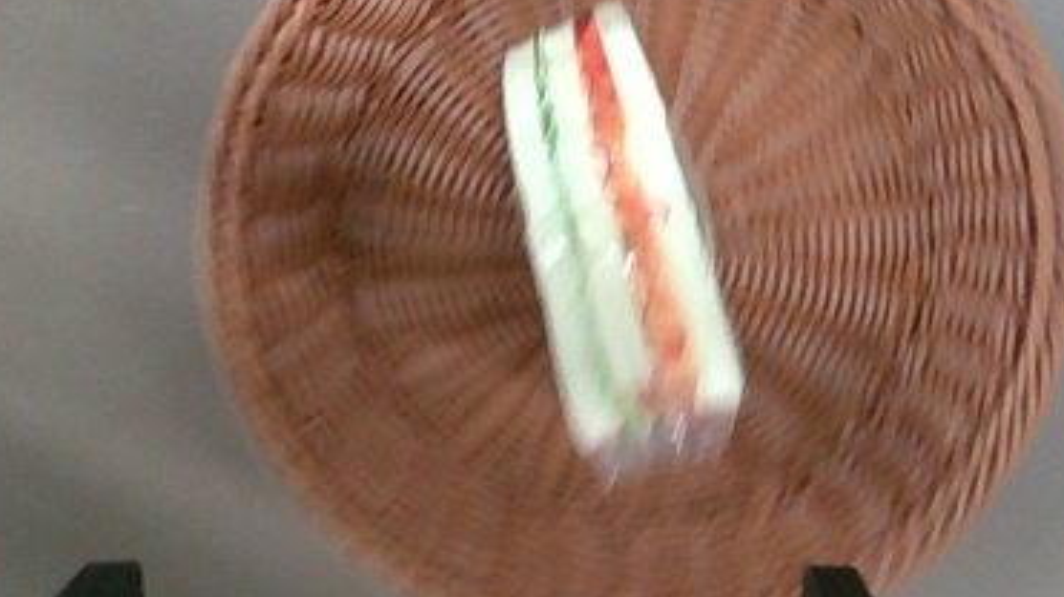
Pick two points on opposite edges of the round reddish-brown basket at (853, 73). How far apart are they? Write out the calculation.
Real size ≈ 29.0 cm
Edge pixels: (248, 410), (1040, 46)
Apparent size = √((1040 - 248)² + (410 - 46)²) = 872 px
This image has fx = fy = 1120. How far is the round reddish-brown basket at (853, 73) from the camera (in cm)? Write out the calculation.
Distance from the camera = focal length · real size / apparent size = 1120 · 29.0 / 872 = 37.2 cm
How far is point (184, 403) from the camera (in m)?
0.447
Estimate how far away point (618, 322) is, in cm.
31.4
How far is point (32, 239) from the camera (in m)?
0.437
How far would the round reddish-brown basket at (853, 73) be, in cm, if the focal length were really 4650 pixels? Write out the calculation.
Distance from the camera = focal length · real size / apparent size = 4650 · 29.0 / 872 = 154.6 cm
